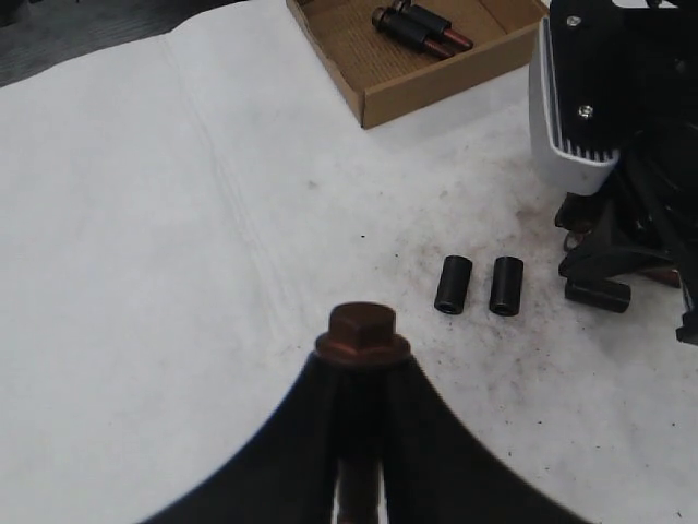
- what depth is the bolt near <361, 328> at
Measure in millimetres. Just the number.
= 105
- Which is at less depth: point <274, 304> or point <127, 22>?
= point <274, 304>
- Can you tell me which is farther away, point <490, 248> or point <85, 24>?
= point <85, 24>
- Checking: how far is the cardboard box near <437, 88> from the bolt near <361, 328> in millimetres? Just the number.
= 332
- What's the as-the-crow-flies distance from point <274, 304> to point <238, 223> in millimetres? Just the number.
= 66
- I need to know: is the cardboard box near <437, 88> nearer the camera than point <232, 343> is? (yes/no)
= No.
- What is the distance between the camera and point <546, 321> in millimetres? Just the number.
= 336
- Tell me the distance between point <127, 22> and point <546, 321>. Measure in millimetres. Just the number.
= 411
